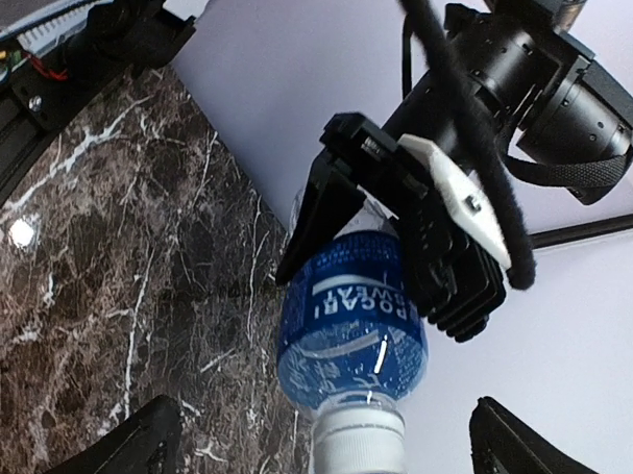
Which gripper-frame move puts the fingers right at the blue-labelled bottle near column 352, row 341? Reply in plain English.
You'd move 9 millimeters right, 5 millimeters up and 30 millimeters forward.
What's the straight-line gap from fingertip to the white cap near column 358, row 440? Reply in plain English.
12 millimeters.
